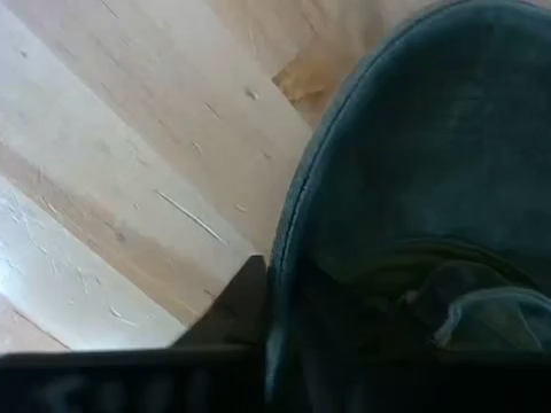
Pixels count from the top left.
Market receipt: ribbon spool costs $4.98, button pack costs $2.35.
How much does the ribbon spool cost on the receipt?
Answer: $4.98
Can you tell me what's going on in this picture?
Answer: The camera looks down at a dark teal fabric item, which looks like a hat, lying on a scratched, light wooden surface. Dark parts, probably of the gripper, run along the bottom of the view.
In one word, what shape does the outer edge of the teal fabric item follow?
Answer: Curved
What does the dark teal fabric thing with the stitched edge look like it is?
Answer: A hat
Estimate depth: the dark teal hat @ (455, 172). Use a full sentence.
Answer: The estimated depth of the dark teal hat @ (455, 172) from the camera is 13.5 cm.
So which is further, the spot at (532, 209) or the spot at (458, 60)? Use a full sentence.
Answer: Between the spot at (458, 60) and the spot at (532, 209), the one that lies farther from the camera is the spot at (532, 209).
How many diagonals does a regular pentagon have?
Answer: A regular pentagon has five diagonals.
What's the camera depth reading for the spot at (457, 110)? Use a full sentence.
Answer: Seen from the camera, the spot at (457, 110) lies at a depth of 12.7 cm.
